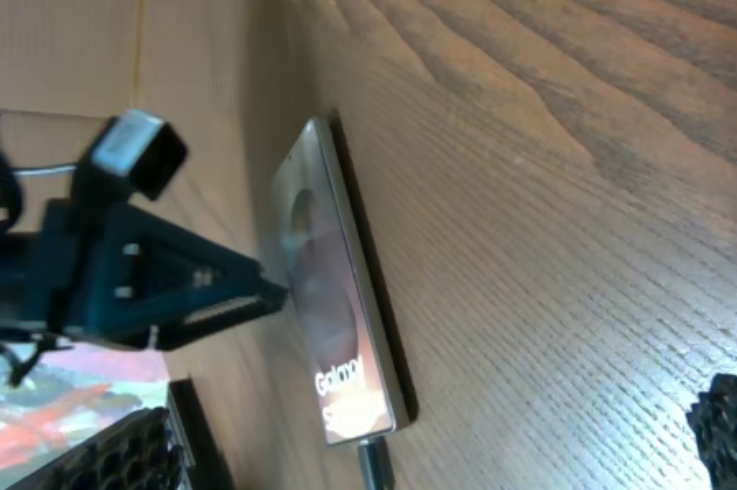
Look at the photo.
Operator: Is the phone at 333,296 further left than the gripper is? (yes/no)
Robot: yes
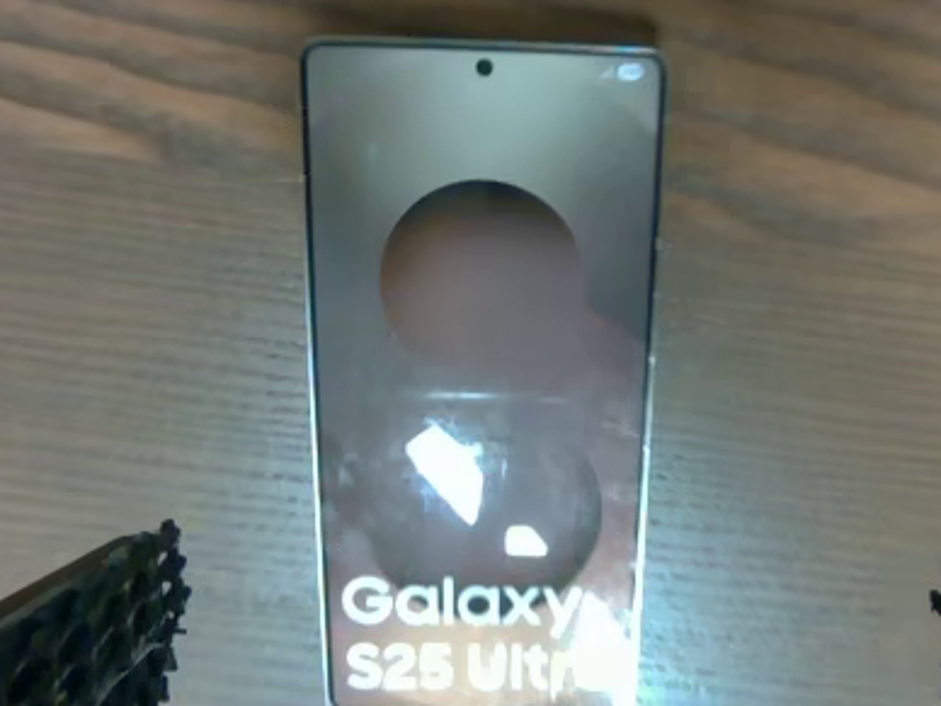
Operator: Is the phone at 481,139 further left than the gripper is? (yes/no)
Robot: yes
